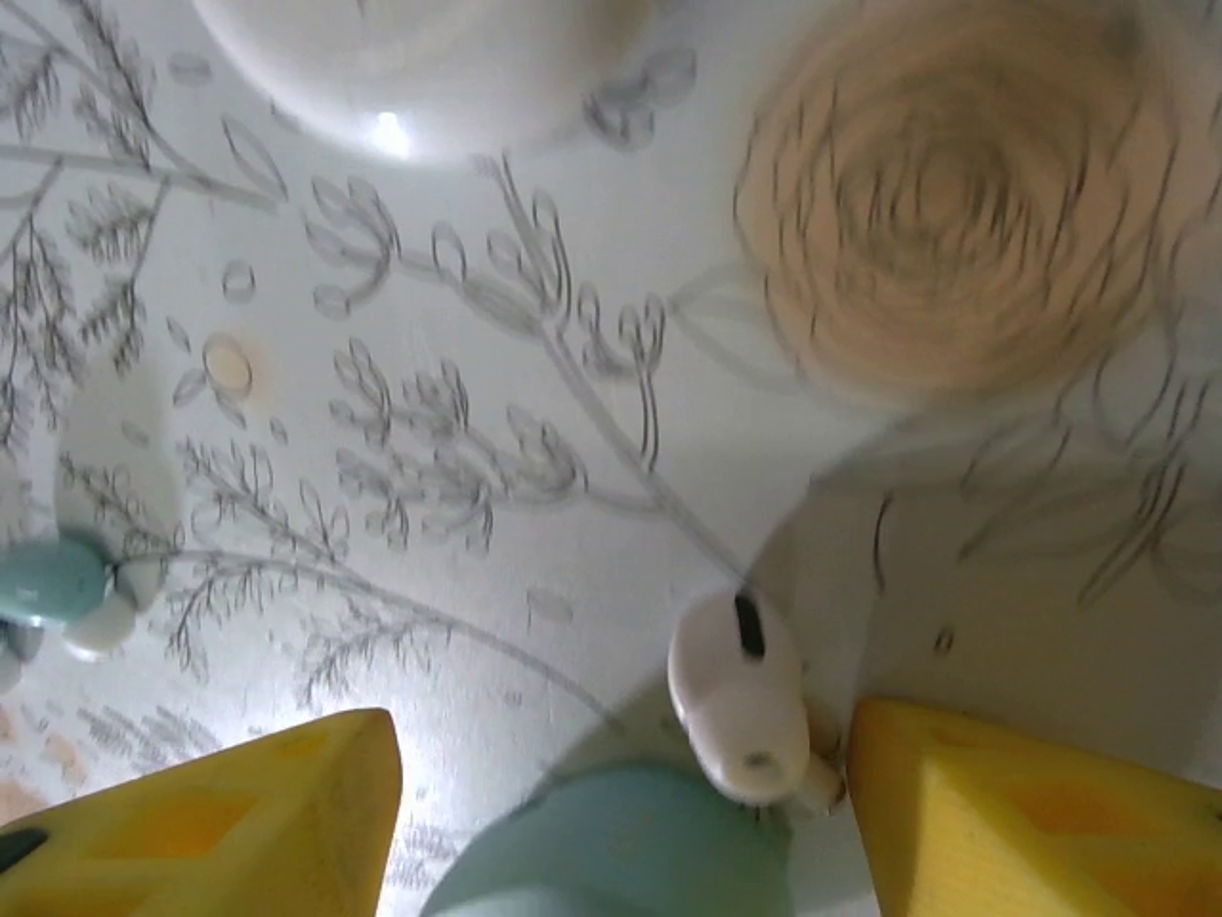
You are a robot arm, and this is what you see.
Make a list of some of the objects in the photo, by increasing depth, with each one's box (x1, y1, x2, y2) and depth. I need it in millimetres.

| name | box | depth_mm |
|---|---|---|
| white rounded object | [195, 0, 651, 160] | 62 |
| white rounded object | [685, 682, 811, 806] | 79 |
| white wireless earbud | [668, 592, 844, 810] | 83 |
| teal and white object | [422, 764, 792, 917] | 91 |
| teal and white object | [0, 537, 136, 661] | 131 |
| white rounded object | [61, 590, 136, 663] | 135 |

